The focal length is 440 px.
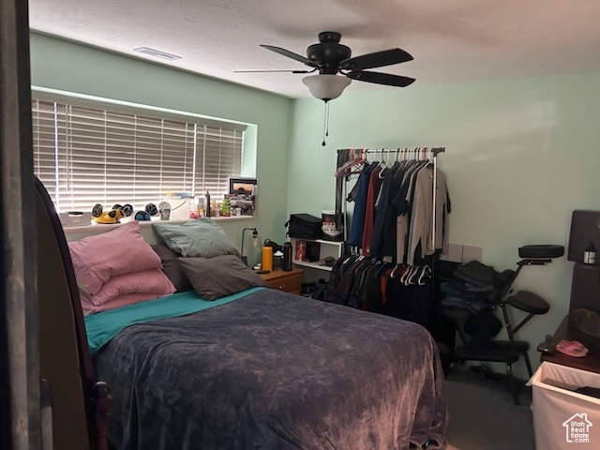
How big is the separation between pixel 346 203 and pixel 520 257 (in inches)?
65.0

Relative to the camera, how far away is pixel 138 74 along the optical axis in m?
3.44

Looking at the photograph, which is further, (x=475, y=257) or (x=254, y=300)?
(x=475, y=257)

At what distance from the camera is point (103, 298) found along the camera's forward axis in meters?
2.79

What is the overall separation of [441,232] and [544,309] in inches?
37.2

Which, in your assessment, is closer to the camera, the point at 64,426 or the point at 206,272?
the point at 64,426

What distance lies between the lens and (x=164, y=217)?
3.81 meters

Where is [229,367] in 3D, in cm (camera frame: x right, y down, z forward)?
(-32, 65, 201)

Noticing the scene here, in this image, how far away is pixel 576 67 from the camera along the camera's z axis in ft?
10.00

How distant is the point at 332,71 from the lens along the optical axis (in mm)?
2496

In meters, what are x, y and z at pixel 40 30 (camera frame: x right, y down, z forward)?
(-1.64, -1.23, 2.79)

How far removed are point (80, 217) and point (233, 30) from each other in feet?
5.77

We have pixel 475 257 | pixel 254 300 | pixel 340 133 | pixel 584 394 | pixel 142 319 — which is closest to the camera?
pixel 584 394

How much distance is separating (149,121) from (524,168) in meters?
3.11

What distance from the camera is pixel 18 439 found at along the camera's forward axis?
15.2 inches

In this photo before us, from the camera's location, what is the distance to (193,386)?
197cm

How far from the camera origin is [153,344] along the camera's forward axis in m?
2.24

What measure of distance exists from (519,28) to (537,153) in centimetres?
136

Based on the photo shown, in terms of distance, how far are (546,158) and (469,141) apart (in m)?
0.60

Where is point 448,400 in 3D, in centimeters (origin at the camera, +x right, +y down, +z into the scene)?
(107, 127, 318)

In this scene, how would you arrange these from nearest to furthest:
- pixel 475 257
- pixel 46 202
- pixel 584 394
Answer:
pixel 46 202 → pixel 584 394 → pixel 475 257

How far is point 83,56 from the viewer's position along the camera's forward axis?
122 inches
